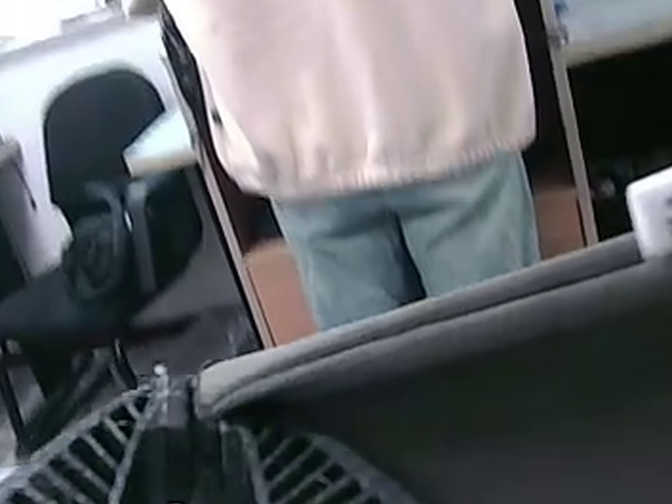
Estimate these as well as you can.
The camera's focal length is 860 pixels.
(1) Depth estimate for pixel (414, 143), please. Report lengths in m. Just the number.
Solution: 1.10
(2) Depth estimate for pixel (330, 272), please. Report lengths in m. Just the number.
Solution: 1.26
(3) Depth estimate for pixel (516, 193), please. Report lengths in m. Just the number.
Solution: 1.18
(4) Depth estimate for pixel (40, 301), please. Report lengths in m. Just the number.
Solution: 2.27
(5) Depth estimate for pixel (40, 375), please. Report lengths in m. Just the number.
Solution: 2.32
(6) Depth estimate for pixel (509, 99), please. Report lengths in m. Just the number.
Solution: 1.13
